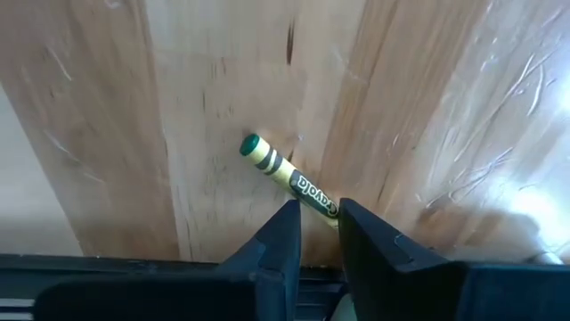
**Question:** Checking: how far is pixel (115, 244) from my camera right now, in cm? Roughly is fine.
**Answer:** 13

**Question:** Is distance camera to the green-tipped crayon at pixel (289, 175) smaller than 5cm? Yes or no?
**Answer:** No

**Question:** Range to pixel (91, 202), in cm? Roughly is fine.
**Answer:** 11

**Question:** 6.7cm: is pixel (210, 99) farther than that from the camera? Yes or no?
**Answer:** Yes

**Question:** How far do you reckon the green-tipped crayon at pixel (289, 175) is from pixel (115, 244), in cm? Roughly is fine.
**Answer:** 9

